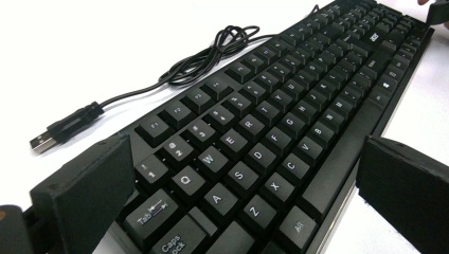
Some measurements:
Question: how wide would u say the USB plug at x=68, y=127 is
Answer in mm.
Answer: approx. 13 millimetres

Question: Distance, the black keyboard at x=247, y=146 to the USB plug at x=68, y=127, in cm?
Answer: approx. 11.5 centimetres

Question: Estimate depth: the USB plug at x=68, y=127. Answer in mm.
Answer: approx. 146 millimetres

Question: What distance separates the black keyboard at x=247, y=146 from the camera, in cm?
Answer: approx. 14.3 centimetres

